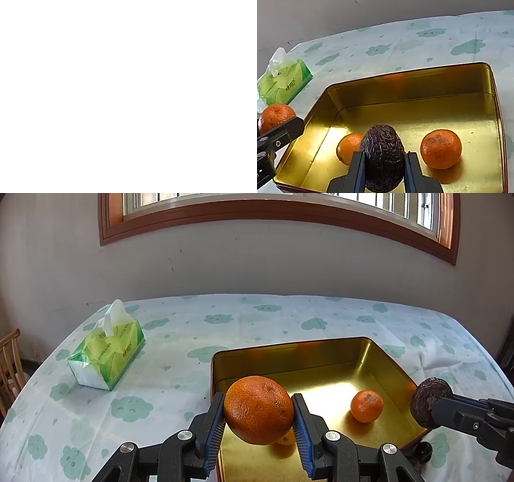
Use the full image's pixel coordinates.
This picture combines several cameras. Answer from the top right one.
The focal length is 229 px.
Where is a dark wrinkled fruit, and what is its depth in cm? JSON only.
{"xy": [383, 163], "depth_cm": 11.3}
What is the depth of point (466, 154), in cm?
22.7
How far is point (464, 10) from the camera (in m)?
0.602
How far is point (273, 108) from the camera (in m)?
0.205
